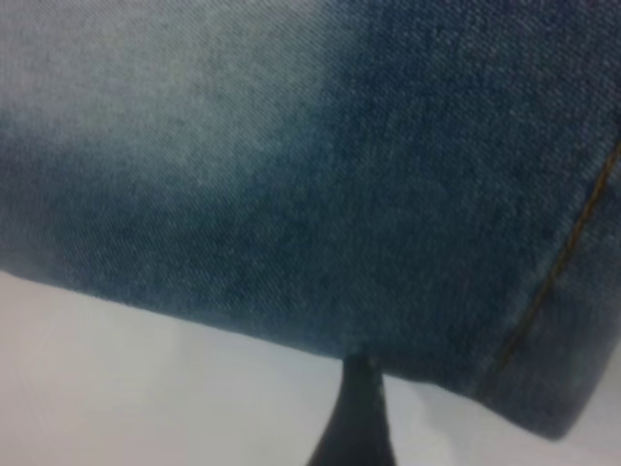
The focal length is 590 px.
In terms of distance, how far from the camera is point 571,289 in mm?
130

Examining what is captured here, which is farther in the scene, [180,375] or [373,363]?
[180,375]

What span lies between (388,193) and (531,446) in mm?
70

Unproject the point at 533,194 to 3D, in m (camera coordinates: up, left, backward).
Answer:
(0.010, -0.050, -0.131)

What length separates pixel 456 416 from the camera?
152 mm

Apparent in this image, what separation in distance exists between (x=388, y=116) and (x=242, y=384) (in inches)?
3.91

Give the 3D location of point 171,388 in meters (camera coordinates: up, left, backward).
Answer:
(-0.052, 0.046, -0.206)

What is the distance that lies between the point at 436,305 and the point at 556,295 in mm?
26

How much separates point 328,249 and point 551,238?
0.052 m

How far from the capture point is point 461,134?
0.135m

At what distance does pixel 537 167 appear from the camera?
13.0cm

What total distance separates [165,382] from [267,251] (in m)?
0.079

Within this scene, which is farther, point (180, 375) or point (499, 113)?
point (180, 375)

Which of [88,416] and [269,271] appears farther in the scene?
[88,416]

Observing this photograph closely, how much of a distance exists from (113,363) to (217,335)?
51mm

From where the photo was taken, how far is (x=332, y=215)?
0.149m

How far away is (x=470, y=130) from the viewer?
135 millimetres

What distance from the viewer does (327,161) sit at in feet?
0.484

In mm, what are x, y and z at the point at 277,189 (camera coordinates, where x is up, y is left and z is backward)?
(13, 7, -153)

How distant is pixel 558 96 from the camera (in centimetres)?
12.8

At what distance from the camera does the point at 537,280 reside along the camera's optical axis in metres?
0.133
